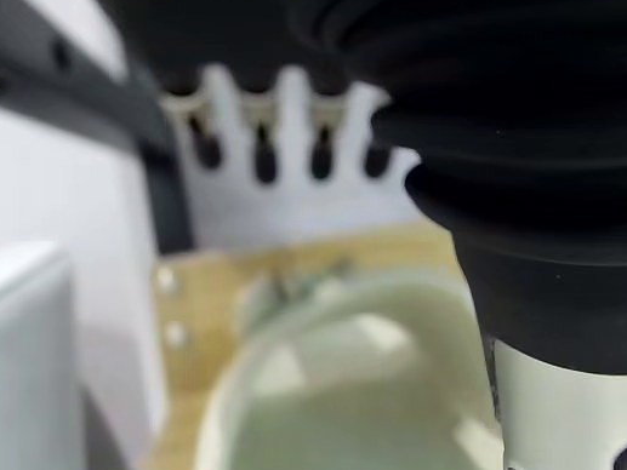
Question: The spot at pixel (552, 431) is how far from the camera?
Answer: 9 centimeters

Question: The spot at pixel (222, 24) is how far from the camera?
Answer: 8 centimeters

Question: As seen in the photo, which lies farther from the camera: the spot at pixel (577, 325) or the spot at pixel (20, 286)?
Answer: The spot at pixel (20, 286)

